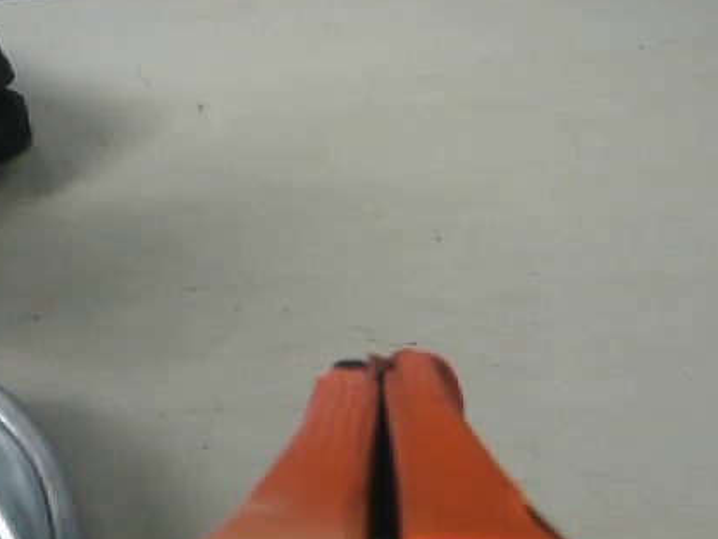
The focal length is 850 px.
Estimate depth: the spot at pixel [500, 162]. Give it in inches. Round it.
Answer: 17 inches
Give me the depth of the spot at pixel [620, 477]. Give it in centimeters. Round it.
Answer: 30 centimeters
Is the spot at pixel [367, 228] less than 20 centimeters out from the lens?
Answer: No
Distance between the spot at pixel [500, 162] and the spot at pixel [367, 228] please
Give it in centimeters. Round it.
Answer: 9 centimeters
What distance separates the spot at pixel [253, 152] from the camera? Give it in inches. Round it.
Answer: 18 inches
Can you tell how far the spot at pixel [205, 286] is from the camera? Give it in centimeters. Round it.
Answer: 39 centimeters
